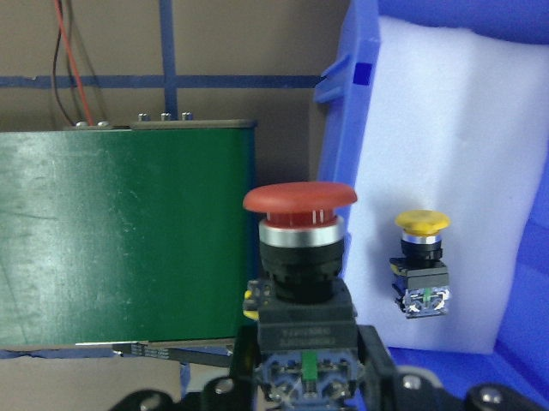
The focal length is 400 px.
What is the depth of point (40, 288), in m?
0.28
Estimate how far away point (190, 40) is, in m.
0.32
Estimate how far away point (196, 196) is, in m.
0.27
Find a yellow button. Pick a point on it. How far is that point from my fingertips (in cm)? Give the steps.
Where the fingertips would meet: at (305, 348), depth ≈ 16.0 cm
Yellow button: at (424, 223), depth ≈ 29.0 cm
Ahead = object depth − fingertip depth = 29.0 − 16.0 = 13.0 cm
Right of the fingertips ≈ 9.6 cm
Down from the fingertips ≈ -4.5 cm
Total distance = √(ahead² + right² + down²) = √(13.0² + 9.6² + (-4.5)²) = 16.8 cm
